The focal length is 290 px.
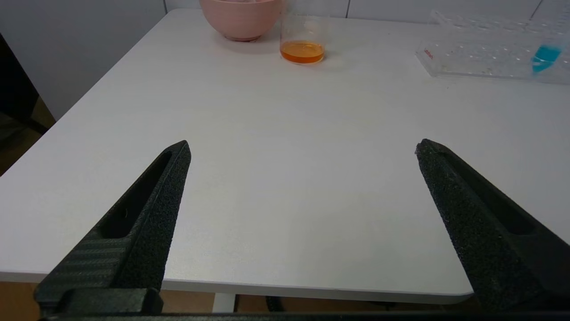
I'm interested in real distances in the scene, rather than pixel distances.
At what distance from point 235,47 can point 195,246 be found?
1.231 feet

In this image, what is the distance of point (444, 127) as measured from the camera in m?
0.353

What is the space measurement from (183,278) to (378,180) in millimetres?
196

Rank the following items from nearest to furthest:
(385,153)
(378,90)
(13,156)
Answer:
(385,153), (378,90), (13,156)

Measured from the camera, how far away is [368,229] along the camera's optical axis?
244 mm

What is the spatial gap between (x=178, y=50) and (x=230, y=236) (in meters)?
0.368

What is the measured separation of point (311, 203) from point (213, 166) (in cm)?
10.4

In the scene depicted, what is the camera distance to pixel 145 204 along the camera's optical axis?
0.284 feet

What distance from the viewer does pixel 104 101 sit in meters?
0.365

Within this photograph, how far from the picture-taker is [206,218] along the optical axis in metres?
0.245

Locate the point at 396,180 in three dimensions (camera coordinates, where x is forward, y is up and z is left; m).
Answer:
(0.287, -0.022, -0.115)

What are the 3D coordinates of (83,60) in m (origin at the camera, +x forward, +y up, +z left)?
(0.737, 0.253, 0.514)

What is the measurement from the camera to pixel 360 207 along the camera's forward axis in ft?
0.856

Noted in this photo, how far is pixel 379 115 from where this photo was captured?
366 mm

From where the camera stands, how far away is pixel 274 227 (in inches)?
9.53

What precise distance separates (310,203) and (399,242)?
0.266ft

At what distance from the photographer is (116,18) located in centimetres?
65.9

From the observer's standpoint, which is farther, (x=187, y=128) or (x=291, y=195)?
(x=187, y=128)

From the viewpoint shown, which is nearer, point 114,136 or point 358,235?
point 358,235

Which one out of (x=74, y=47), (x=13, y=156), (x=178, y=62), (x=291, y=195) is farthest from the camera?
(x=13, y=156)

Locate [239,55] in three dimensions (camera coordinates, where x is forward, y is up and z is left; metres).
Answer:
(0.468, 0.167, 0.070)

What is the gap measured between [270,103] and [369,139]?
13.3cm
